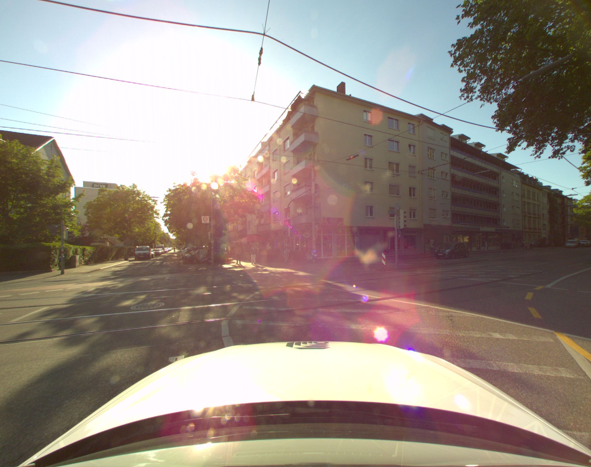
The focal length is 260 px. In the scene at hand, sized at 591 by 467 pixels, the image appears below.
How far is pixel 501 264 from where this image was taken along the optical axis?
17.1m

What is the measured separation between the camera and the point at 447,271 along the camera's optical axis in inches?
555

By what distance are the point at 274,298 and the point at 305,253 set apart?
18930 mm

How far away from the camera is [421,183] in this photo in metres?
33.4

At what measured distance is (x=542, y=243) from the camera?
2274 inches

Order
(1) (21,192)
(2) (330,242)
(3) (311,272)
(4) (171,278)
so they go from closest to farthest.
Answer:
(4) (171,278) → (3) (311,272) → (1) (21,192) → (2) (330,242)

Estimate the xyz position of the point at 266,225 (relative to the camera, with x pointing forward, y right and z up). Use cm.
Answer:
(3890, -428, 115)

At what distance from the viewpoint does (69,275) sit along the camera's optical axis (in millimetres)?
18110

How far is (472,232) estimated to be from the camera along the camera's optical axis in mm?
40928

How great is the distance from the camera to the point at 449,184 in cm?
3753

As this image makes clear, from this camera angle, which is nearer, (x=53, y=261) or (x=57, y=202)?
(x=53, y=261)

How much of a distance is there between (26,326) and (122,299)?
2.66 metres

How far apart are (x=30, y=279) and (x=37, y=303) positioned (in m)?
11.8

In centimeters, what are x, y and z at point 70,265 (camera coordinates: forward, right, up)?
(2220, -1859, -268)

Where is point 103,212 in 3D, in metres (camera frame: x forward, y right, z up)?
(57.41, -41.07, 4.42)

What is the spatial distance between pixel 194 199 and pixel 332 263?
46.5 ft

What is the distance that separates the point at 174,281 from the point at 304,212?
18952mm

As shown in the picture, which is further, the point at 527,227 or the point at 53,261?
the point at 527,227

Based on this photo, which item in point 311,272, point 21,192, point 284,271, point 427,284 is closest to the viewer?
point 427,284

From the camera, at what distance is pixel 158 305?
291 inches

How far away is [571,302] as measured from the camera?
6453mm

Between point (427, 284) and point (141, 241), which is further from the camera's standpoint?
point (141, 241)

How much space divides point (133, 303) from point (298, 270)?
414 inches
